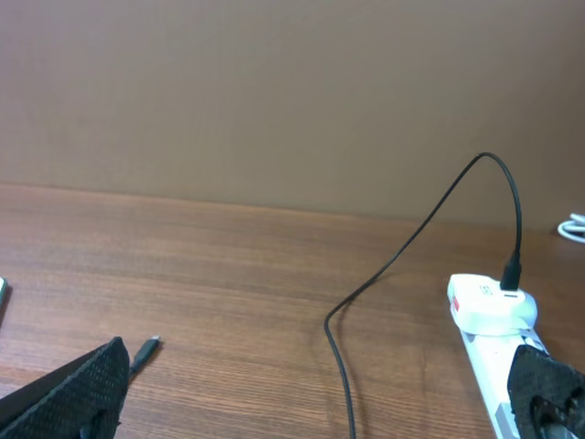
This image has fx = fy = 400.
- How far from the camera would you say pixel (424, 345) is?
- 36.0 centimeters
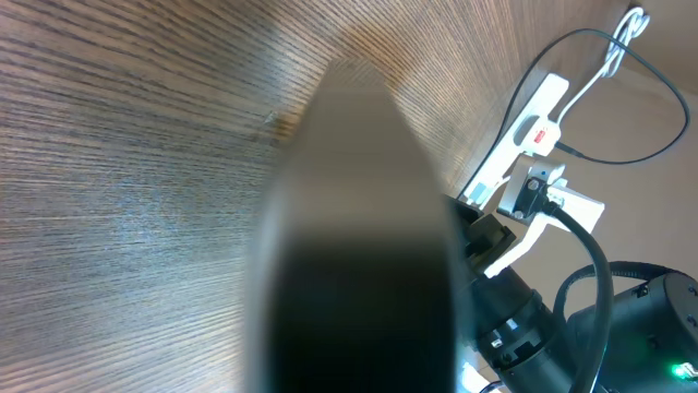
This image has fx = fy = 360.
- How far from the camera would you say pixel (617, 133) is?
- 75.8 centimeters
